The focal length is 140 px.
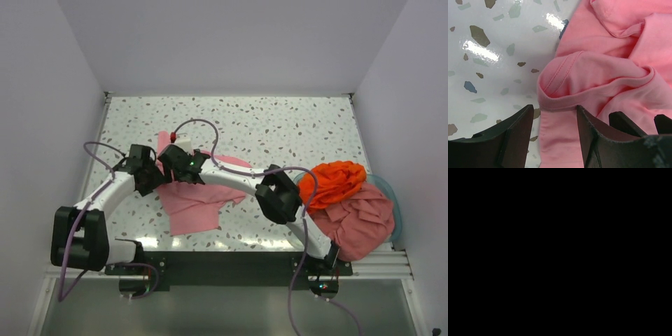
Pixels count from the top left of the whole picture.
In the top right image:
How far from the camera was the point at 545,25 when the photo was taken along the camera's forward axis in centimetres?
14.0

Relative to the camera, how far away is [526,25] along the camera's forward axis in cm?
13.6

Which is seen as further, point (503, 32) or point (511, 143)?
point (503, 32)

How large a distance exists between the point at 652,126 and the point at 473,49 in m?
0.275

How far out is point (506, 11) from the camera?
0.418 ft

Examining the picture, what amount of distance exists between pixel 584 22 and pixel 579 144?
0.172 m

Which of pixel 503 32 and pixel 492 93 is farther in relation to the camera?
pixel 492 93

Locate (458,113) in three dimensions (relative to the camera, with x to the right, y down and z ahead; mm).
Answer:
(-119, 32, 155)

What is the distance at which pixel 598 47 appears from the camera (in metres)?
0.154

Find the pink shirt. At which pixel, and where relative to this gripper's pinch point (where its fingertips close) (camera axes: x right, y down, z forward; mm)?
(602,80), offset (51, -29, -2)

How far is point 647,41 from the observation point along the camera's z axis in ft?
0.477

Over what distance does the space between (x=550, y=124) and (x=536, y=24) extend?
0.412ft

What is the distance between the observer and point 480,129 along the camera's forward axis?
0.170 m

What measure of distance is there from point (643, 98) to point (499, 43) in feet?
0.624

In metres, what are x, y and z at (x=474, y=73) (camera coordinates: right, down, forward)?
(-0.092, -0.013, 0.142)

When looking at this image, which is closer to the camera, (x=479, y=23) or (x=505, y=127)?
(x=505, y=127)

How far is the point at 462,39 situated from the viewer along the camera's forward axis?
128 millimetres

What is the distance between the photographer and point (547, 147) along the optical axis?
0.667 feet
